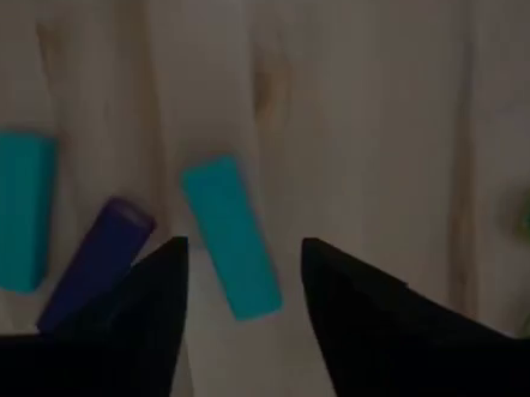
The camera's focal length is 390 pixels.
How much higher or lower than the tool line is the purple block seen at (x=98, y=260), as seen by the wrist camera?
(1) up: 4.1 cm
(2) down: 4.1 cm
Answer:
(2)
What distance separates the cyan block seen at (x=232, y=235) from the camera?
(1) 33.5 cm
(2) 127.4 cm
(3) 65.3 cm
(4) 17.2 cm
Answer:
(4)
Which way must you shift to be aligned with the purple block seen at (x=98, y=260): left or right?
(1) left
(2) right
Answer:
(1)
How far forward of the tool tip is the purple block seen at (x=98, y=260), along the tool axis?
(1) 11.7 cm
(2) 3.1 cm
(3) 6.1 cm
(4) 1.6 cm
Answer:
(3)
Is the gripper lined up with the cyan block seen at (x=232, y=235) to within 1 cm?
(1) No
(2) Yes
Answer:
(1)
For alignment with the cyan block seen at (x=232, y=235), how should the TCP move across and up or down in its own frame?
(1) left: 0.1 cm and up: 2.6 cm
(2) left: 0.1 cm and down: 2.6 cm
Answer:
(2)
